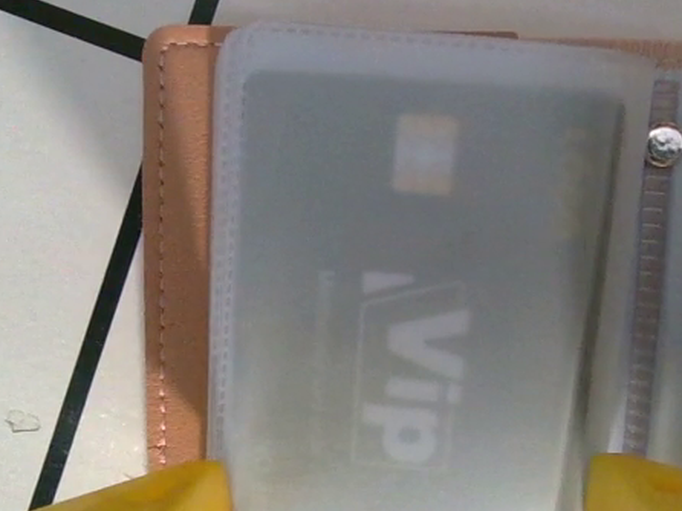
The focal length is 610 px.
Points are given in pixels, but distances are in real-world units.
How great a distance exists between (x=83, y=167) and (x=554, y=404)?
8.8cm

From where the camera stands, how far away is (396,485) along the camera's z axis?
9.1cm

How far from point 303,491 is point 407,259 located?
40mm

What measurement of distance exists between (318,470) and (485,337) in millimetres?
33

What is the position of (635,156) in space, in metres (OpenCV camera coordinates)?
(0.044, -0.015, 0.087)

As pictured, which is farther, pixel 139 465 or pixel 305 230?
pixel 139 465

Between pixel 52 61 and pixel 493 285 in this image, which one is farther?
pixel 52 61

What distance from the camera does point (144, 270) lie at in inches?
4.06

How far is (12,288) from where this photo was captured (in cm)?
11.3

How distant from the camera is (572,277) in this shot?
0.086 metres

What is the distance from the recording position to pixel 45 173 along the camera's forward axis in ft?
0.364

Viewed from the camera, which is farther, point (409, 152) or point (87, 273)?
point (87, 273)

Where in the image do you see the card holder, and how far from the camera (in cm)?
(178, 230), 10.1 cm

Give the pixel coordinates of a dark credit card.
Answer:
(422, 306)

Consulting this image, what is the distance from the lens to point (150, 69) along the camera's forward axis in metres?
0.102

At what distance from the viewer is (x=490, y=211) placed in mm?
85

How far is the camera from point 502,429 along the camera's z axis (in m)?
0.089

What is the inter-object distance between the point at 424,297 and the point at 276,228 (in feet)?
0.078

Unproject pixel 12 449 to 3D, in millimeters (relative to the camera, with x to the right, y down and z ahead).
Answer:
(-60, 36, 115)
